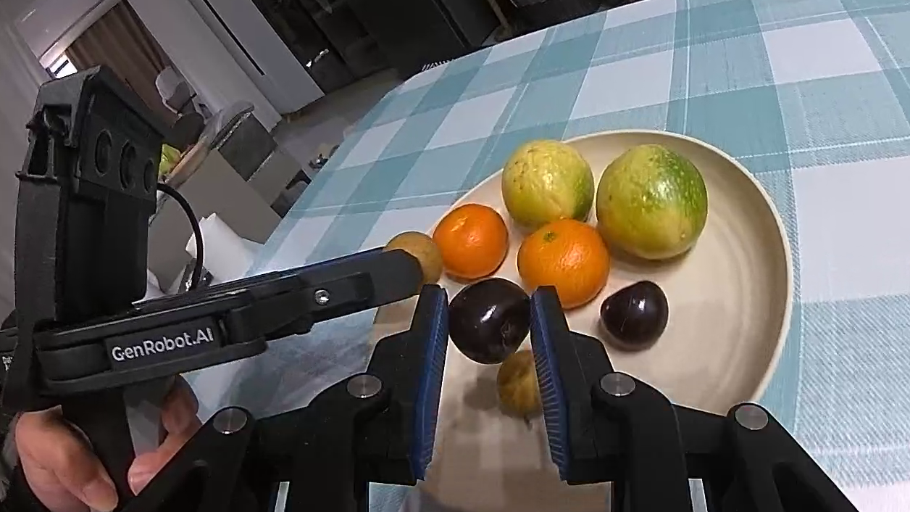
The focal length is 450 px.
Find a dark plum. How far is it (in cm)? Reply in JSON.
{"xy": [488, 319], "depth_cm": 12.6}
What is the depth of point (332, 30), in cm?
257.1
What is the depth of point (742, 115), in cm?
23.9
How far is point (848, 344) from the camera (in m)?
0.122
